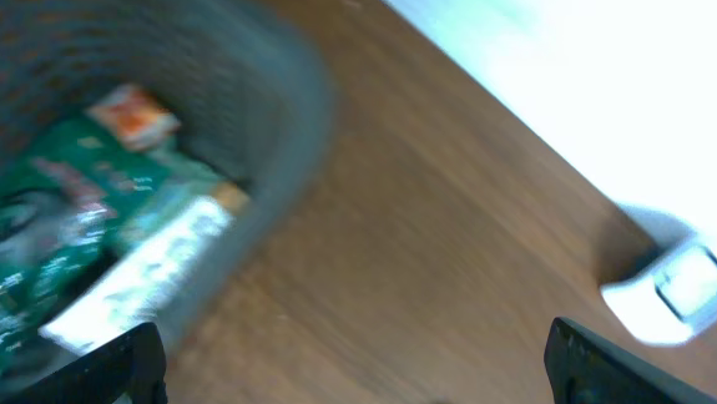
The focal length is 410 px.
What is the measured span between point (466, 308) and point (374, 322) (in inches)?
4.83

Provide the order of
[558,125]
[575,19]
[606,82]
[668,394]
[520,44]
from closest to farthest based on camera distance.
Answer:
[668,394] → [575,19] → [606,82] → [520,44] → [558,125]

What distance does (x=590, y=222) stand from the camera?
22.94 inches

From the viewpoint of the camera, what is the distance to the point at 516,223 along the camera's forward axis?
558 millimetres

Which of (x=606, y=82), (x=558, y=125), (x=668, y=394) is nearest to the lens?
(x=668, y=394)

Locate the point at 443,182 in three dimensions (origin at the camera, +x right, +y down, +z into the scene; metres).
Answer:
(0.114, -0.026, 0.548)

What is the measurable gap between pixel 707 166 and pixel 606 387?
0.54 meters

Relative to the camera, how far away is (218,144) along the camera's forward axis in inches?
18.22

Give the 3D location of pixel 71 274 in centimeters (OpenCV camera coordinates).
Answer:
(-27.1, 6.9, 37.8)

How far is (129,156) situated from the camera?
0.41 m

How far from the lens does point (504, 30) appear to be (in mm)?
504

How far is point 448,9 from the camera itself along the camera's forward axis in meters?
0.53

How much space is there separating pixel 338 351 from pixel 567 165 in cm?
42.1

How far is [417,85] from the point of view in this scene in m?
0.57

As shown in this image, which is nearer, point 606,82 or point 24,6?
point 24,6

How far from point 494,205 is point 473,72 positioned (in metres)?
0.20

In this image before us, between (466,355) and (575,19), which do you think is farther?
(466,355)

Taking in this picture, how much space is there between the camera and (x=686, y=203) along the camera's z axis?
52.3cm

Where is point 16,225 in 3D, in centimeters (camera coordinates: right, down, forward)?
(-33.1, 2.2, 38.7)

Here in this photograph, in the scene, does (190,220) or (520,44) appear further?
(520,44)

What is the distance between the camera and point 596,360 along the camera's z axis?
77mm

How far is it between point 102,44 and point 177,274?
0.26m

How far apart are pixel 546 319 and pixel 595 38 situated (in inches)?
13.82
